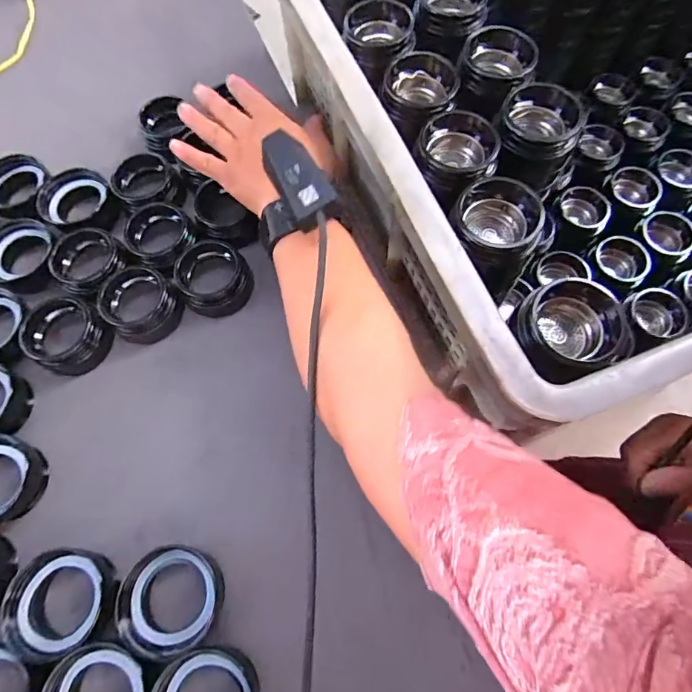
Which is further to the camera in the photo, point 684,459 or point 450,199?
point 684,459

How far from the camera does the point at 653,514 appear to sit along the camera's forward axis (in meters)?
0.374

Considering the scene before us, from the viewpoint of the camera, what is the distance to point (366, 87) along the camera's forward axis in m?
0.363

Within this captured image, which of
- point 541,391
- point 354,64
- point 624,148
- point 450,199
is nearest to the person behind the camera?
point 541,391

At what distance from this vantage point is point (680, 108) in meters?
0.583

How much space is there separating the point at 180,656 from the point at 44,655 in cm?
9.4

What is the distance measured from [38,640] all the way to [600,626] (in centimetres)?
35.0

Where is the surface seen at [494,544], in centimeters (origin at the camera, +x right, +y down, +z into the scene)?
(6.1, 8.1, 18.3)

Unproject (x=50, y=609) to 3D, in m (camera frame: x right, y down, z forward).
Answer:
(-0.227, 0.202, 0.343)

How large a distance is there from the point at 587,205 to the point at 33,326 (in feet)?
2.019

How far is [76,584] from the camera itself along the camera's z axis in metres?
0.358

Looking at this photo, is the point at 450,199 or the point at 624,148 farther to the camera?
the point at 624,148

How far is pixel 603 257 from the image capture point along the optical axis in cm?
54.0

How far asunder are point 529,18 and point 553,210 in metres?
0.208

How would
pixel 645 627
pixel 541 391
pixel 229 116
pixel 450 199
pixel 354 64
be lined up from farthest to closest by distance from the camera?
1. pixel 229 116
2. pixel 354 64
3. pixel 450 199
4. pixel 541 391
5. pixel 645 627

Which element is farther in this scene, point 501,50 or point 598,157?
point 598,157

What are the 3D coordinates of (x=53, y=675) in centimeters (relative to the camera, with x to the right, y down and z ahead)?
(-18.6, 21.0, 28.5)

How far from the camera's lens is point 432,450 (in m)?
0.220

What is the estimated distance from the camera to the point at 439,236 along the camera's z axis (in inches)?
12.16

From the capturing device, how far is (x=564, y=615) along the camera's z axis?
0.160 metres

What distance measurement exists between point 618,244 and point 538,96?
253 millimetres

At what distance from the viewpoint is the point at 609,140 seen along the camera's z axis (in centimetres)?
57.4

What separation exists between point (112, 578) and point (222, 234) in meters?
0.306
